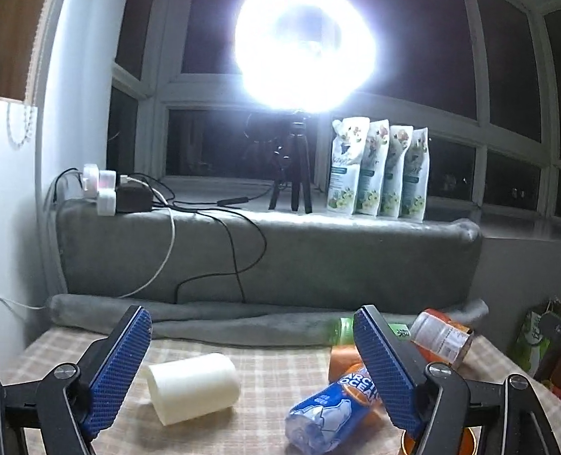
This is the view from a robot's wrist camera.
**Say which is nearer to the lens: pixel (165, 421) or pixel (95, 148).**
pixel (165, 421)

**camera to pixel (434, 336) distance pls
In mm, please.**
400

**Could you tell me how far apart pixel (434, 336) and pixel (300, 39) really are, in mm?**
608

